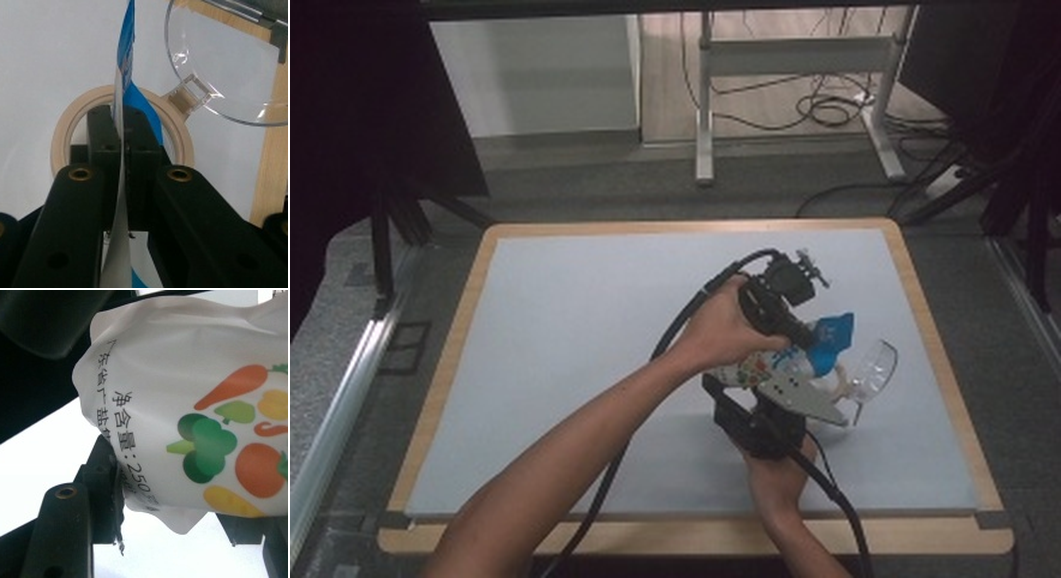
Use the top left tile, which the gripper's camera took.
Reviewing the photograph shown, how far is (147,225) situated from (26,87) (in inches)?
7.83

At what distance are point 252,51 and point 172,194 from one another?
0.299 meters

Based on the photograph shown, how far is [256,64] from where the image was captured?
0.327 metres

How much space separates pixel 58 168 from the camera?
14.5 centimetres

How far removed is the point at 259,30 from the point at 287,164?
147 millimetres

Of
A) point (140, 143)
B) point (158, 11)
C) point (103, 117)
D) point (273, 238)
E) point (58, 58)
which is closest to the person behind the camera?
point (273, 238)

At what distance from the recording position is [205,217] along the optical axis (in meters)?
0.066

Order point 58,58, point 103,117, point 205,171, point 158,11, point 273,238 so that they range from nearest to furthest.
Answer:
point 273,238, point 103,117, point 58,58, point 205,171, point 158,11

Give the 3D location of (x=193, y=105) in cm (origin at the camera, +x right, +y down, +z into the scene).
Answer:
(2.7, -2.2, 17.4)

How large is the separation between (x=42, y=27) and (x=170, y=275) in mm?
255

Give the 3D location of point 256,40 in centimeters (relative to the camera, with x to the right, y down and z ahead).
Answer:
(11.8, -11.1, 33.4)

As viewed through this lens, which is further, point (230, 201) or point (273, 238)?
point (230, 201)

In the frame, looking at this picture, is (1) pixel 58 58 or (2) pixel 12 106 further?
(1) pixel 58 58

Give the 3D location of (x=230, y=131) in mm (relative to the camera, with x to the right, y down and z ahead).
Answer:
(81, -12, 297)

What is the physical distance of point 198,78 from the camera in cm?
16.1

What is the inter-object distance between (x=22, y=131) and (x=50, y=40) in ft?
0.299

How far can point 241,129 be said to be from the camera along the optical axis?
0.992 ft

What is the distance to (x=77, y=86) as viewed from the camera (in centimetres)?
25.7

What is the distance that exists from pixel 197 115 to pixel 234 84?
0.191 ft

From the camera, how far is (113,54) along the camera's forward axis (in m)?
0.277

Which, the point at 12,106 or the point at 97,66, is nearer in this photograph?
the point at 12,106

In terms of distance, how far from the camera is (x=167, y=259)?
0.074 m

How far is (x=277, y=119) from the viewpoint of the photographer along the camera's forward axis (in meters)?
0.144
